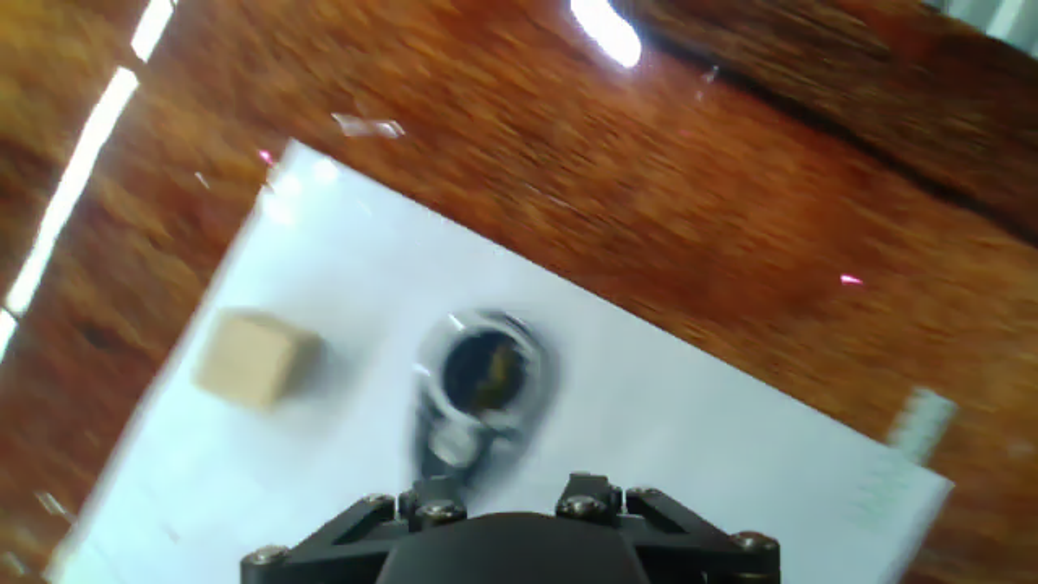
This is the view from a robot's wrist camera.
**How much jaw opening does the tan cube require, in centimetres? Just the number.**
3.9

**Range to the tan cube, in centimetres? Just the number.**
29.1

